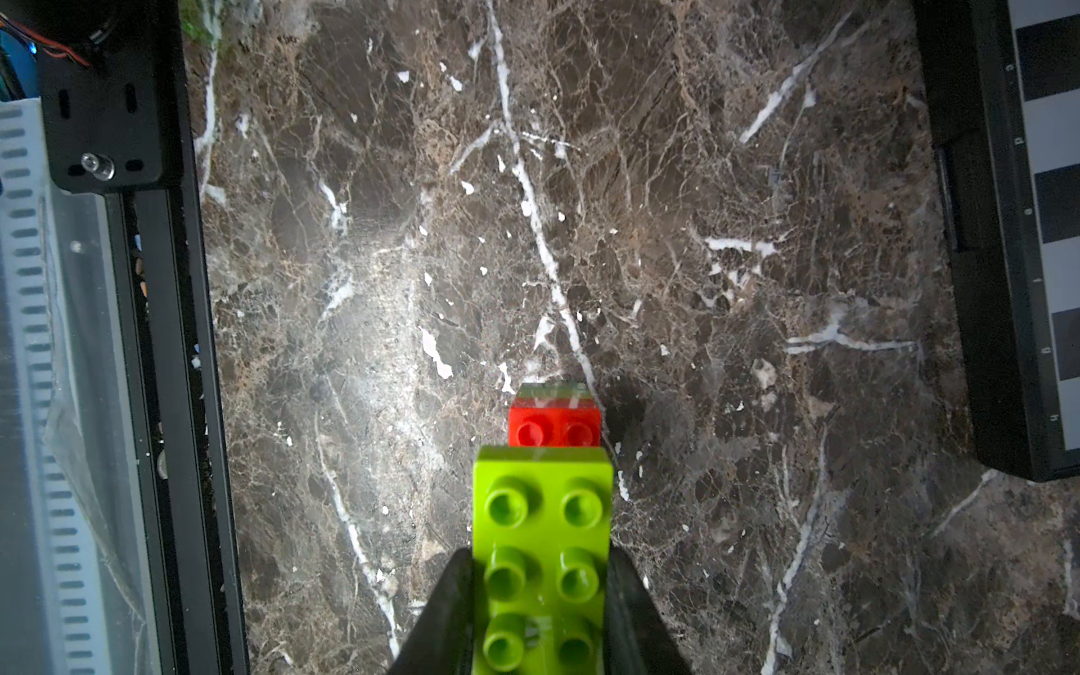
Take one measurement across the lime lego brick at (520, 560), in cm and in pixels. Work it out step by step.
True size: about 2.9 cm
Endpoints: (474, 560), (606, 561)
Size in the image = sqrt((606 - 474)^2 + (561 - 560)^2) = 132 px
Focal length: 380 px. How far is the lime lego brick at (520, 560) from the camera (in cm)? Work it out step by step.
Distance = focal length * true size / size in the image = 380 * 2.9 / 132 = 8.3 cm
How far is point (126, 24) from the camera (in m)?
0.211
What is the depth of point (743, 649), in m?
0.230
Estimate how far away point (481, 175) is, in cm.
21.9
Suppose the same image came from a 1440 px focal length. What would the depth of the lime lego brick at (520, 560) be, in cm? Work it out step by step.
Distance = focal length * true size / size in the image = 1440 * 2.9 / 132 = 31.6 cm
